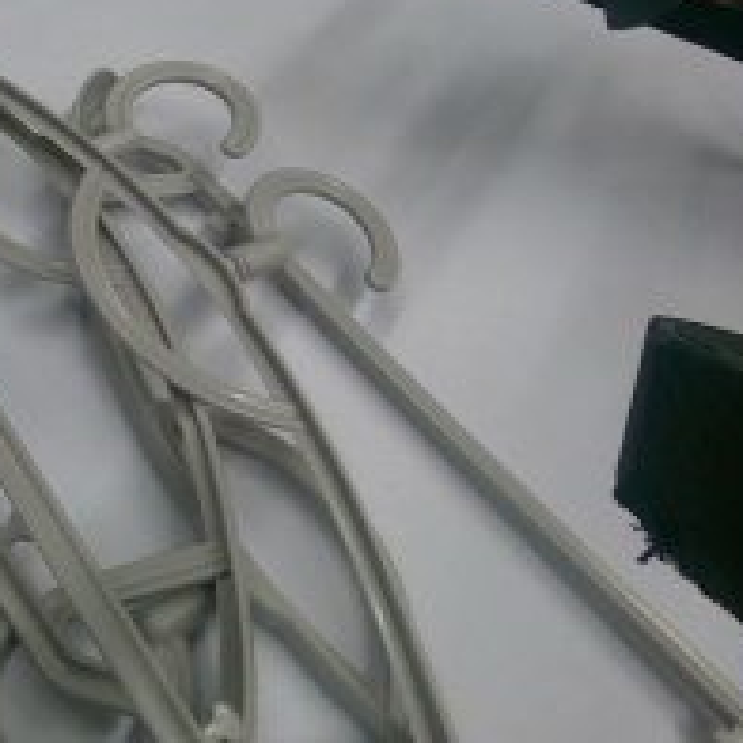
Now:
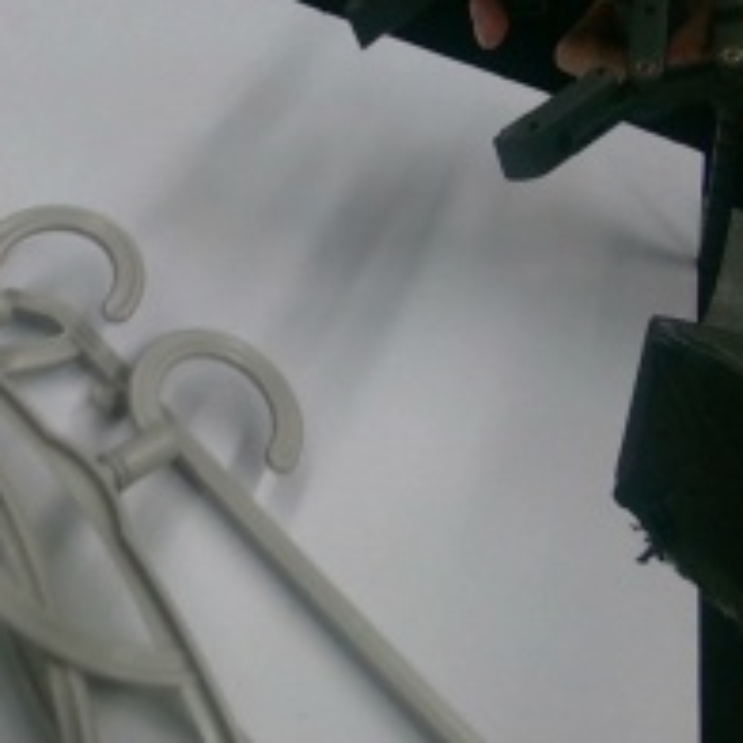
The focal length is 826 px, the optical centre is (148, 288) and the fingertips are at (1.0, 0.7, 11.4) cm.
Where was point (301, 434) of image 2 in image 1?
[397, 266]
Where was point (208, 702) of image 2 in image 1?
[318, 451]
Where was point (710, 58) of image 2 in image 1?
out of view
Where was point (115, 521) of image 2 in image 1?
[238, 301]
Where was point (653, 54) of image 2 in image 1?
out of view
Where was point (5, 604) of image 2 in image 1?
[151, 348]
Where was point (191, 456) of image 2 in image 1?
[297, 276]
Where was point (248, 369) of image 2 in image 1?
[350, 207]
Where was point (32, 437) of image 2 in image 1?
[164, 233]
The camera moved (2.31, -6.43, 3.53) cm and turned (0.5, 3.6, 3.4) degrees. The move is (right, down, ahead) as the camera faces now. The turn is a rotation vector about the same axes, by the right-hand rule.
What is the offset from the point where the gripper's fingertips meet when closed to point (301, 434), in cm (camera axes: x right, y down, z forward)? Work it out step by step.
In image 1: (397, 266)
Lens distortion: small
With the camera's turn undone = (397, 266) rotated by (-0.5, -3.6, -3.4) degrees = (340, 261)
Parallax in y = 261 - 434 = -173 px
Pixels from centre = 261 - 288 = -27 px
Depth = (focal length × move down - pixels from centre × move ahead) / parallax = (826 × (-6.43) - (-27) × 3.53) / (-173) = (-5311.18 - (-95.31)) / (-173) = -5215.87 / (-173) = 30.1 cm
Right of the camera = (x - centre x) × depth / focal length = (301 - 148) × 30.1 / 826 = 5.6 cm
Down from the camera = (y - centre y) × depth / focal length = (434 - 288) × 30.1 / 826 = 5.3 cm
Offset = (right, down, depth) - fingertips = (5.6, 5.3, 30.1) - (1.0, 0.7, 11.4) = (4.6, 4.6, 18.7) cm
Between the fingers? no
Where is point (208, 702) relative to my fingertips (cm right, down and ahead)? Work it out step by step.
In image 1: (318, 451)
Lens distortion: small
With the camera's turn undone = (318, 451) rotated by (-0.5, -3.6, -3.4) degrees = (274, 448)
Parallax in y = 448 - 702 = -254 px
Pixels from centre = 448 - 288 = 160 px
Depth = (focal length × move down - pixels from centre × move ahead) / parallax = (826 × (-6.43) - 160 × 3.53) / (-254) = (-5311.18 - 564.8) / (-254) = -5875.98 / (-254) = 23.1 cm
Right of the camera = (x - centre x) × depth / focal length = (208 - 148) × 23.1 / 826 = 1.7 cm
Down from the camera = (y - centre y) × depth / focal length = (702 - 288) × 23.1 / 826 = 11.6 cm
Offset = (right, down, depth) - fingertips = (1.7, 11.6, 23.1) - (1.0, 0.7, 11.4) = (0.7, 10.9, 11.7) cm
Between the fingers? no
